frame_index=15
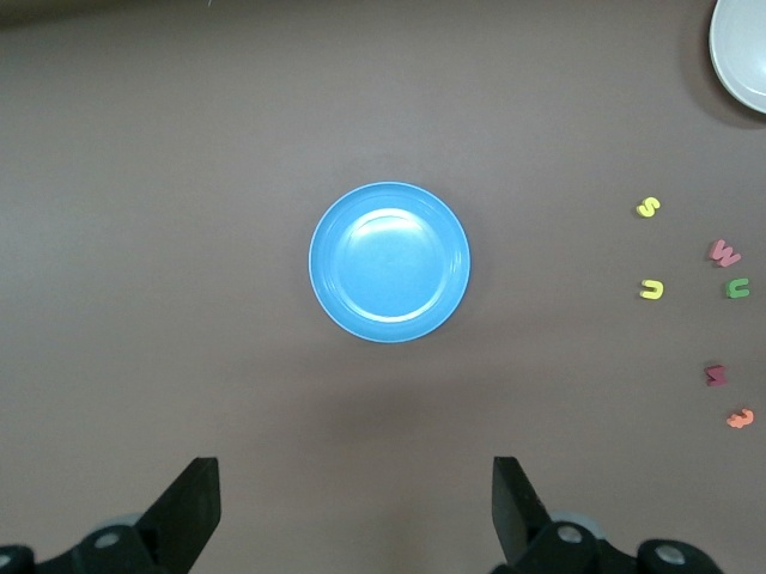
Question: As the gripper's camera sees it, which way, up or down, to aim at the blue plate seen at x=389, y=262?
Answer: Up

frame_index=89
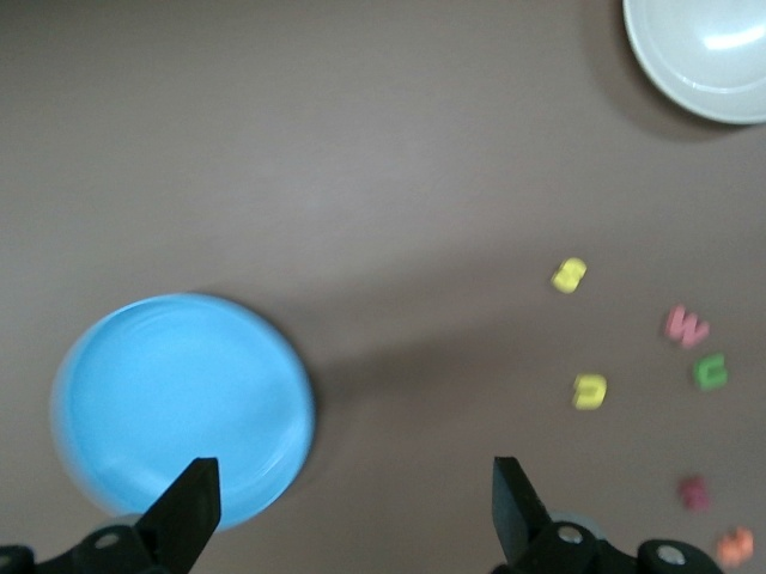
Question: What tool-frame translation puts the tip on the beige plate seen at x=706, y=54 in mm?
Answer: Right: 262 millimetres; up: 231 millimetres; forward: 220 millimetres

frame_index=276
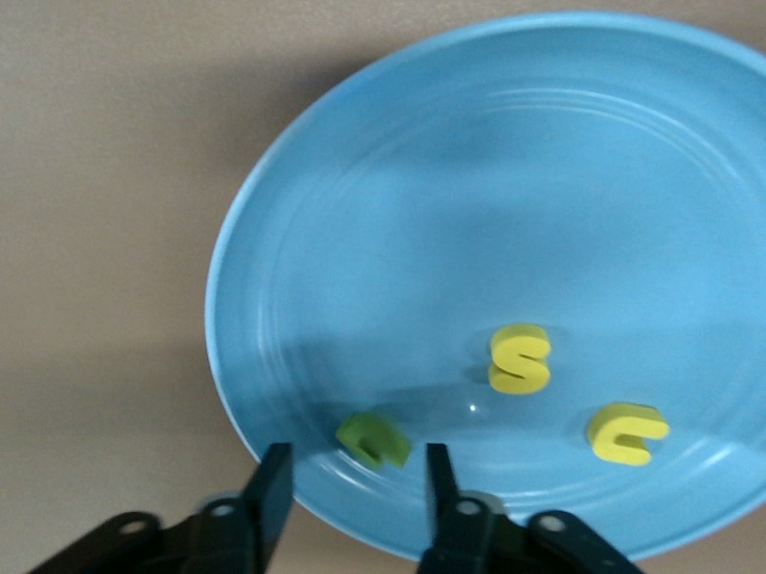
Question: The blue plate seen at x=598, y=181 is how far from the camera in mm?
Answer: 128 millimetres

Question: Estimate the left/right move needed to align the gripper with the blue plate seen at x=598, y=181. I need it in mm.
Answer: Right: 69 millimetres

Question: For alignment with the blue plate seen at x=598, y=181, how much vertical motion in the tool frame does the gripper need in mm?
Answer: Up: 96 millimetres

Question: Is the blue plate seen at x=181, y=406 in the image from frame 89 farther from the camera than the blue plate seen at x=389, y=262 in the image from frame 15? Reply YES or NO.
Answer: NO

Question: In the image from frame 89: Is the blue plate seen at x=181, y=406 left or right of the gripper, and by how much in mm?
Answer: Left: 160 millimetres

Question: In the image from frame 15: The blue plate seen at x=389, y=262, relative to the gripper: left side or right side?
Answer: Right

